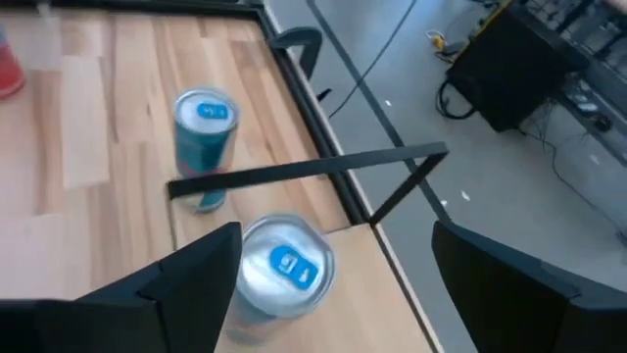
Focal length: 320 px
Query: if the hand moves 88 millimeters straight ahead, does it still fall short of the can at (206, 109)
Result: Yes
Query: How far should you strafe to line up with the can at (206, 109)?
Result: About 0.096 meters to the left.
